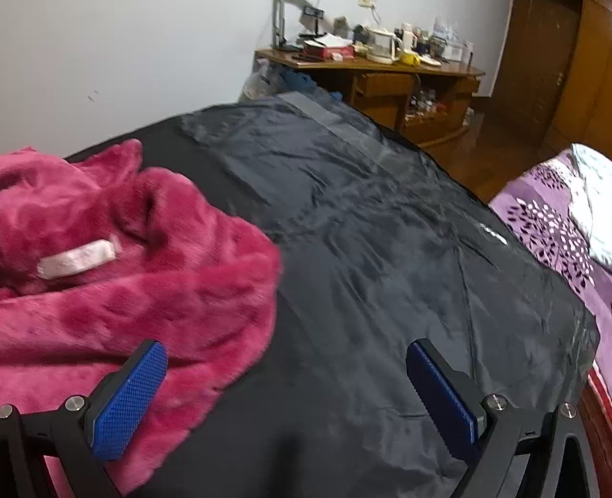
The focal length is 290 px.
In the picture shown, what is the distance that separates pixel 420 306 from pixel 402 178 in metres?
0.176

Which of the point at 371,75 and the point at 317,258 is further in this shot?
the point at 371,75

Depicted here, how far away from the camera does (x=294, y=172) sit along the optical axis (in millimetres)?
343

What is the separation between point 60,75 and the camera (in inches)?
33.68

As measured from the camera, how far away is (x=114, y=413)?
0.060m

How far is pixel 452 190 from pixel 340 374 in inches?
10.49

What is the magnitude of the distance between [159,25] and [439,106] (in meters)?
1.794

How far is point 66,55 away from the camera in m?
0.807

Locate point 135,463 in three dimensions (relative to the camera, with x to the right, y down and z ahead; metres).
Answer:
(-0.100, 0.131, 0.121)

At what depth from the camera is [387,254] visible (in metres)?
0.262

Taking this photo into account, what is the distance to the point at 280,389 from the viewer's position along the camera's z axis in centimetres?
18.0

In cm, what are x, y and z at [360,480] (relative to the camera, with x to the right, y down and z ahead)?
(3.7, 14.1, 13.7)

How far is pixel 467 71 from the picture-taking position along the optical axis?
155.5 centimetres

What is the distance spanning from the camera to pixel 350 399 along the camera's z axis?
6.99 inches

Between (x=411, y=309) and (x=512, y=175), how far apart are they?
2.122 metres

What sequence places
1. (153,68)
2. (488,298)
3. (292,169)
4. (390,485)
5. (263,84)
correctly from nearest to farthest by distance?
(390,485) < (488,298) < (292,169) < (153,68) < (263,84)

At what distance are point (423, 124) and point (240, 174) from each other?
1703 mm

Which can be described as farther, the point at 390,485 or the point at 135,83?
the point at 135,83

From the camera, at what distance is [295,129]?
1.378ft

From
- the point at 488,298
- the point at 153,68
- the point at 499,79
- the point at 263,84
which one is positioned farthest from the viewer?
the point at 499,79

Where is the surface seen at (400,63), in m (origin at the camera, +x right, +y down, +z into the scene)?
(0.524, -0.987, 1.301)

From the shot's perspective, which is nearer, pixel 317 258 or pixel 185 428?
pixel 185 428

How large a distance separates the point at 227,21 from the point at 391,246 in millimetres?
1548
